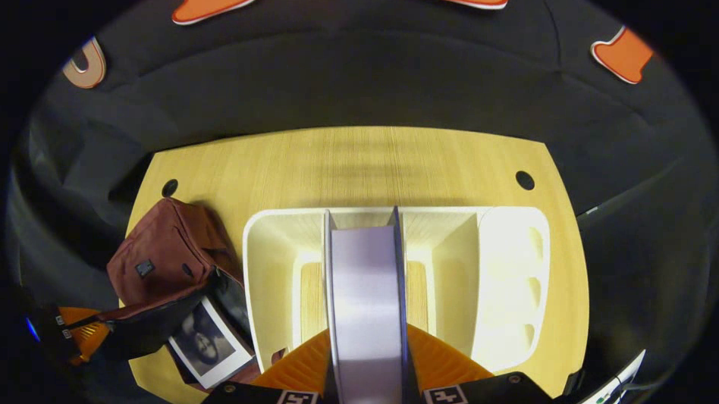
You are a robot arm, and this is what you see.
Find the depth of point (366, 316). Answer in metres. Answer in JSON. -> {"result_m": 0.107}
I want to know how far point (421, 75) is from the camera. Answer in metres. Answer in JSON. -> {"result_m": 0.299}
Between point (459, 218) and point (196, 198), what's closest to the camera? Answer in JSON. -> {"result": "point (459, 218)"}
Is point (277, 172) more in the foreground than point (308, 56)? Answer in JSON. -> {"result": false}
